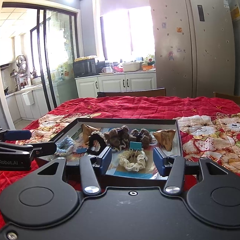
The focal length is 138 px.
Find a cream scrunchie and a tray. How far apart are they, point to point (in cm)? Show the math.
Cream scrunchie: at (131, 165), depth ≈ 24.3 cm
Tray: at (126, 121), depth ≈ 40.2 cm
Difference across the image ≈ 7.8 cm
Depth difference = 40.2 − 24.3 = 15.9 cm
Total distance = √(difference across the image² + depth difference²) = √(7.8² + 15.9²) = 17.7 cm
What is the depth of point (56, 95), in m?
1.916
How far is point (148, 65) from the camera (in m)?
1.892
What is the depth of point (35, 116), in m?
2.566
